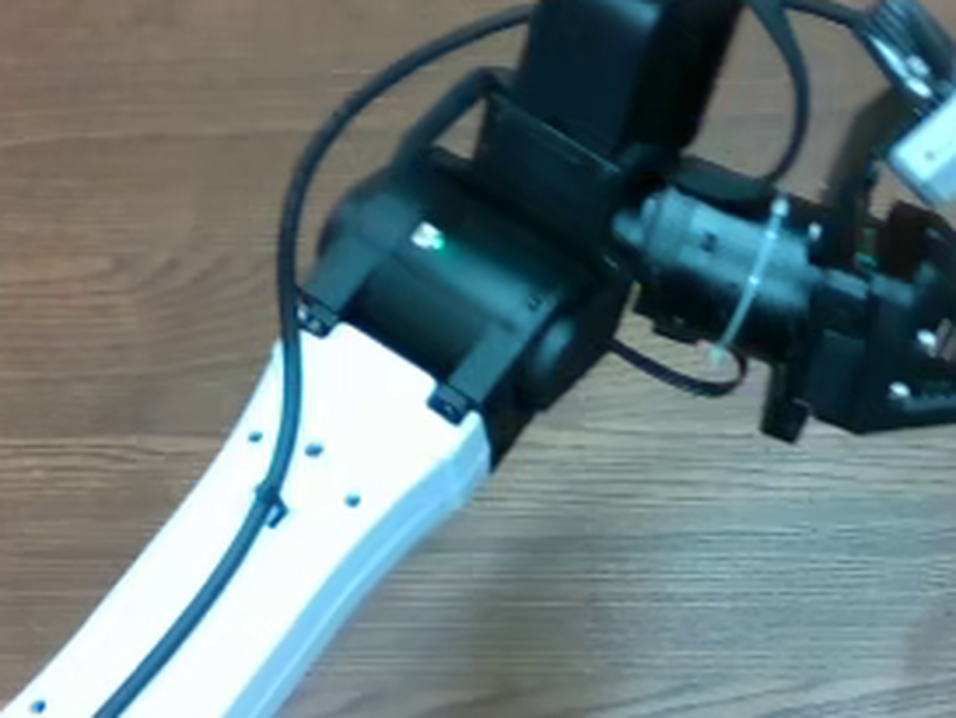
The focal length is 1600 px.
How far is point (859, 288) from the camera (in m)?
0.486
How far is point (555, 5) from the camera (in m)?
0.458
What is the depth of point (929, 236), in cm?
53.1
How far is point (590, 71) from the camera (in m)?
0.464
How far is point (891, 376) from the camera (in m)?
0.538
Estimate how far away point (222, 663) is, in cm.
42.6
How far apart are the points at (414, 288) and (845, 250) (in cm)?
13.6
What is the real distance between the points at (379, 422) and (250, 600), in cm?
6.1
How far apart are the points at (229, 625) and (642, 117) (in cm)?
19.6
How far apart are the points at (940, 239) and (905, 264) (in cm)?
3.8
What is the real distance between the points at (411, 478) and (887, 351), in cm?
17.7
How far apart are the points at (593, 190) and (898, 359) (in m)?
0.123
